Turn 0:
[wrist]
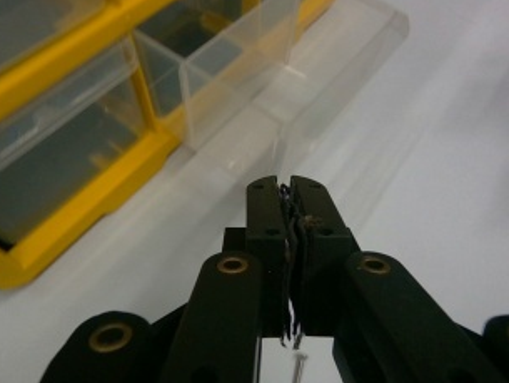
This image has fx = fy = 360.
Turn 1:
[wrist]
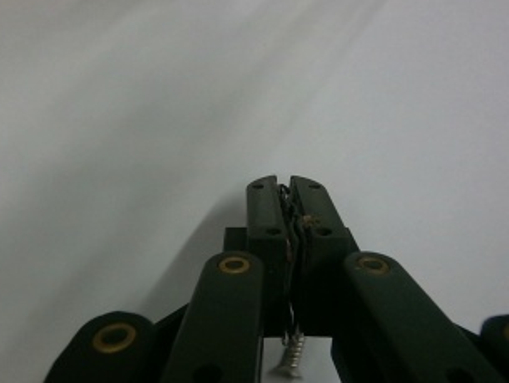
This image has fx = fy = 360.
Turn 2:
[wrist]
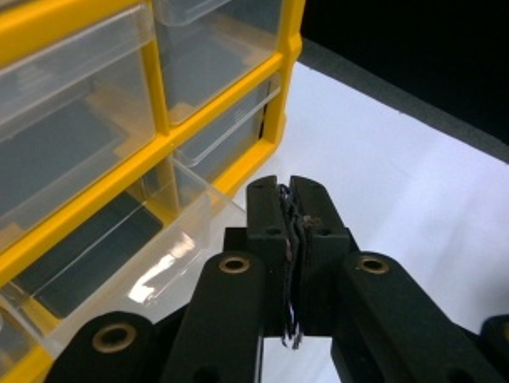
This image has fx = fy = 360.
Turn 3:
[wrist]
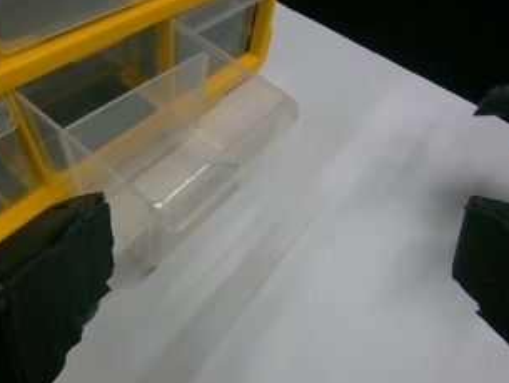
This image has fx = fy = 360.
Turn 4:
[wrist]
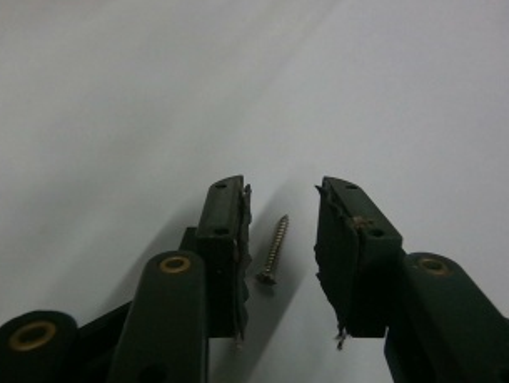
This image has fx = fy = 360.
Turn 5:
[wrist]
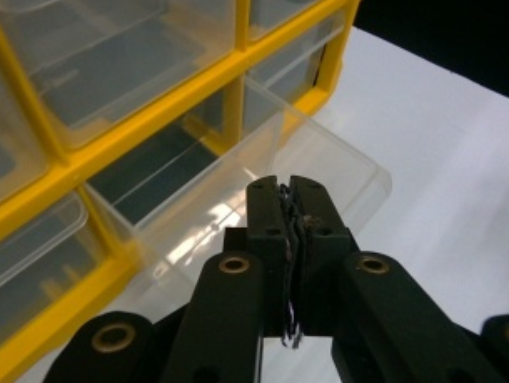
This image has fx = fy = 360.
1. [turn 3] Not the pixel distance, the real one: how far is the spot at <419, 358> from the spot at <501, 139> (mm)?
~296 millimetres
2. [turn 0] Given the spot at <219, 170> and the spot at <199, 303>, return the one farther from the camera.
the spot at <219, 170>
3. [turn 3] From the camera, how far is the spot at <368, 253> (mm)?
~294 millimetres
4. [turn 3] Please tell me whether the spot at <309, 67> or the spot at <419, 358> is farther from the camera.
the spot at <309, 67>
